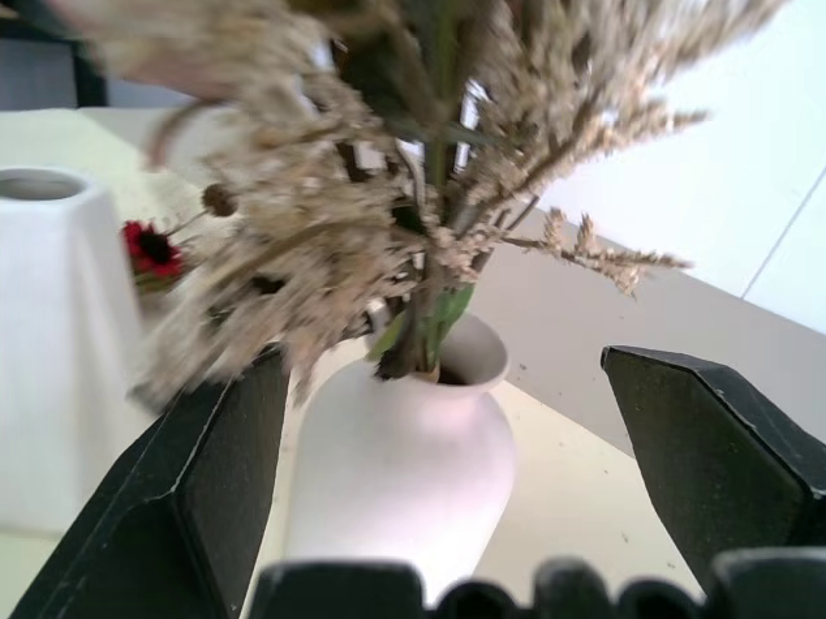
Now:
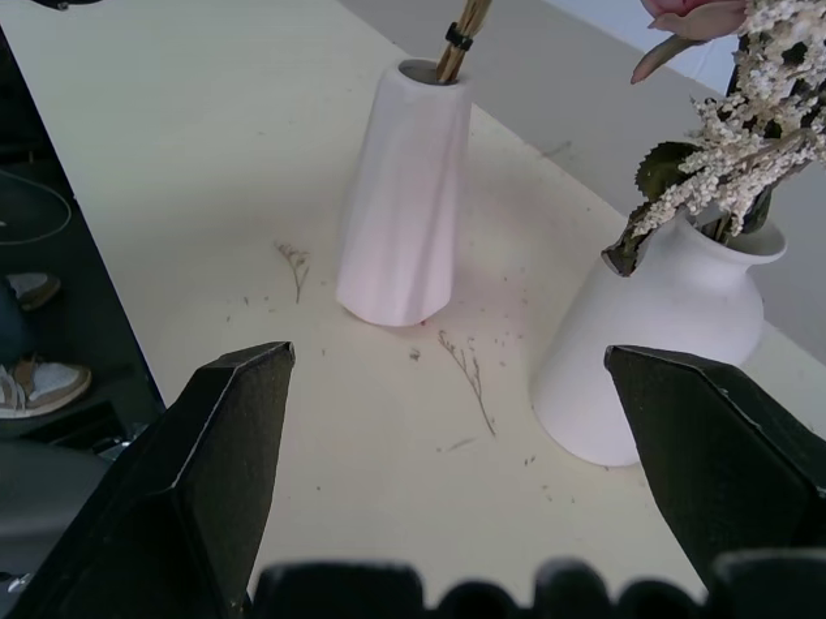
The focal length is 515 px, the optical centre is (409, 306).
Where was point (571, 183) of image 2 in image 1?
hidden
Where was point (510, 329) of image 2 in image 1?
hidden
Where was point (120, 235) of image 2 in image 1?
out of view
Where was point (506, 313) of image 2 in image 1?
hidden
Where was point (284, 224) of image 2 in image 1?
out of view
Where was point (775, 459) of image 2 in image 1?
on the gripper
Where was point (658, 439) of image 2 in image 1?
on the gripper
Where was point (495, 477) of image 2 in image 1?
out of view
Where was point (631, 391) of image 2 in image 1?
on the gripper
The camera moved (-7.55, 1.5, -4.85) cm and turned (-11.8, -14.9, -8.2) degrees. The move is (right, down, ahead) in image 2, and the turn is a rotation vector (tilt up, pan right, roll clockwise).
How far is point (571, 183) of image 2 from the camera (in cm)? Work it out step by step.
Match in image 1: hidden, so can't triangulate
Depth ≈ 49.6 cm
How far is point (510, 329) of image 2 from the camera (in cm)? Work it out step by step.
Match in image 1: hidden, so can't triangulate
Depth ≈ 34.4 cm
